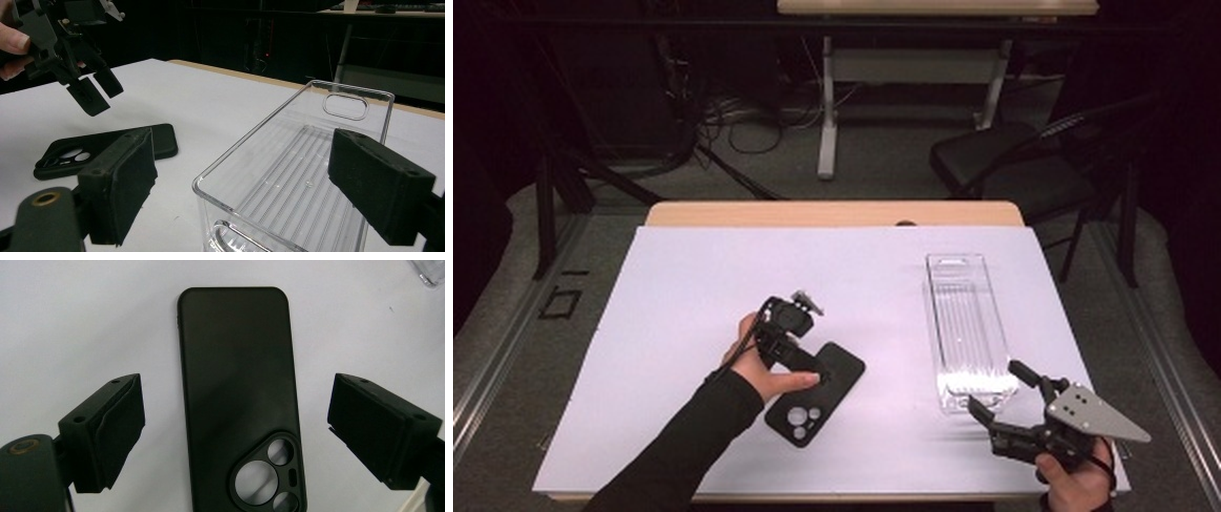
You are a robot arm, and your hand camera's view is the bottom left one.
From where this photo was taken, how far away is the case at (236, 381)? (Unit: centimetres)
Maybe 15.4cm.
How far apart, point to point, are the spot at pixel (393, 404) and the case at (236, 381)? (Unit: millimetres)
Around 100mm.
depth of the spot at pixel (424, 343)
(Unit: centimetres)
Roughly 19.0cm from the viewpoint.
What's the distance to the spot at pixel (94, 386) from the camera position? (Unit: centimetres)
14.9cm, roughly.
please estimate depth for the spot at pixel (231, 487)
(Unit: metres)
It's about 0.149m away.
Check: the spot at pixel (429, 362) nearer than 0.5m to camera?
Yes
